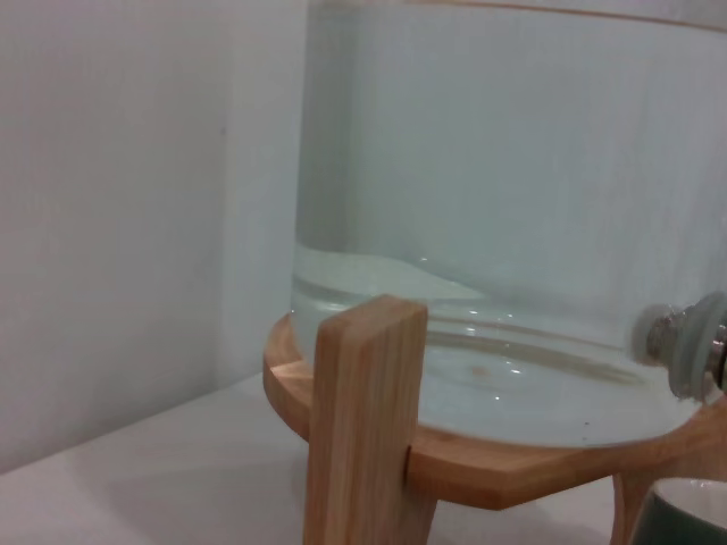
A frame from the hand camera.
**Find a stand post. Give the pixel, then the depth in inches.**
(365, 432), 7 inches

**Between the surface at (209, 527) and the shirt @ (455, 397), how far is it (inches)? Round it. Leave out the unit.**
shirt not found

